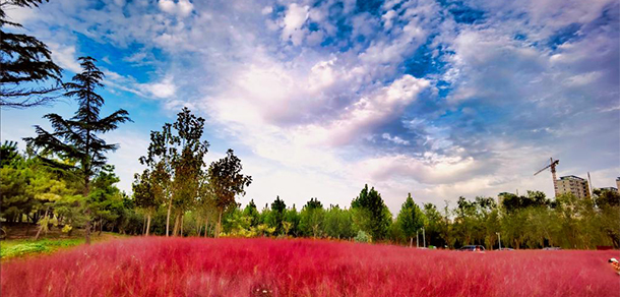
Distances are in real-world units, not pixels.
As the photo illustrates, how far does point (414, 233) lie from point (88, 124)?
3760 centimetres

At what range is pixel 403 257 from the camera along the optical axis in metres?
6.05

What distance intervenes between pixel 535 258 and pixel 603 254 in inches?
375

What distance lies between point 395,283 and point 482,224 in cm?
4753

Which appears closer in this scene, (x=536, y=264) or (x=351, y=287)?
(x=351, y=287)

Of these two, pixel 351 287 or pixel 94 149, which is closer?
pixel 351 287

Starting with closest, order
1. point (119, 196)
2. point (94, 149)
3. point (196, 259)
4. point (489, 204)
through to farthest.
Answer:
point (196, 259) → point (94, 149) → point (119, 196) → point (489, 204)

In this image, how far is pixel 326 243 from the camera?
8.56m

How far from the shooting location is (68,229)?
23.4 m

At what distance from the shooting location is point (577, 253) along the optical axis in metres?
14.4

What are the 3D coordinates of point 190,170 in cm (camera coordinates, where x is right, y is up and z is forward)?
(-798, -146, 1917)

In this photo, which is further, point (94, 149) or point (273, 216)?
point (273, 216)

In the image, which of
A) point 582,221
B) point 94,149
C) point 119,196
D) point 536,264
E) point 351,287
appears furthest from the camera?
point 582,221

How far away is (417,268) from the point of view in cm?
441

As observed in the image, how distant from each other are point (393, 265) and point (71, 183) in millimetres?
16468

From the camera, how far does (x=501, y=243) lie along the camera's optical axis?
44688mm

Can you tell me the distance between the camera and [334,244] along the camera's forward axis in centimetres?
852

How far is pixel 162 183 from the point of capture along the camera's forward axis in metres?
19.5

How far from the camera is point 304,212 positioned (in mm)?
59688

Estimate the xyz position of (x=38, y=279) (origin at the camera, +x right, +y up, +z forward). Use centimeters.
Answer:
(-234, -112, 247)

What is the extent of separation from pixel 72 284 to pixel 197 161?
59.9 feet

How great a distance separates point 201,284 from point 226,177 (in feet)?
70.9

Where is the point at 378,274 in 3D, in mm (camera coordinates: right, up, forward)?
(924, -1691, 3867)
